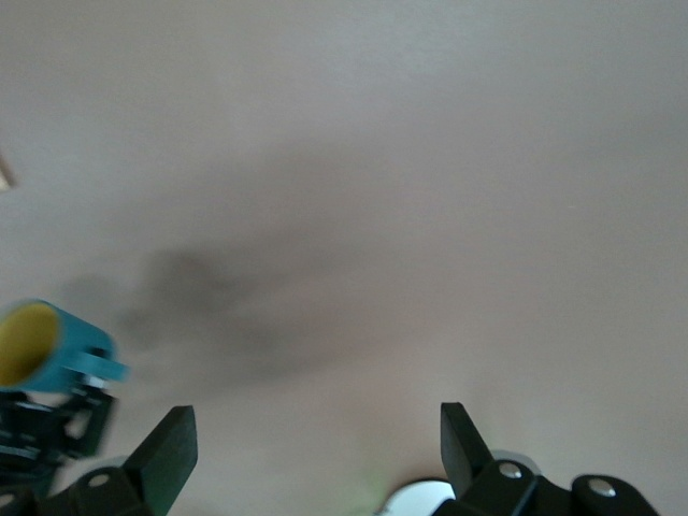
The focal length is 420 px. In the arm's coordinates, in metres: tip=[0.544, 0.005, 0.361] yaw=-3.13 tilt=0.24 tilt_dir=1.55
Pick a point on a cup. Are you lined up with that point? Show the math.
Cup: pixel (43, 347)
Going straight down, the gripper lands at: (336, 205)
Gap right in the image ≈ -0.266 m
Gap up in the image ≈ -0.090 m
Image right, in the arm's axes = (cos(yaw), sin(yaw)) = (cos(-3.13), sin(-3.13)) = (-1.000, -0.012)
Image up, in the arm's axes = (-sin(yaw), cos(yaw)) = (0.012, -1.000)
Move = gap right · image right + gap up · image up = -0.266 · (-1.000, -0.012) + (-0.090) · (0.012, -1.000) = (0.265, 0.093) m
Target = tip + move = (0.544, 0.005) + (0.265, 0.093) = (0.809, 0.098) m
Length of the move = √(0.265² + 0.093²) = 0.281 m
Lined up (within 0.02 m)? 0.281 ≥ 0.02, so no
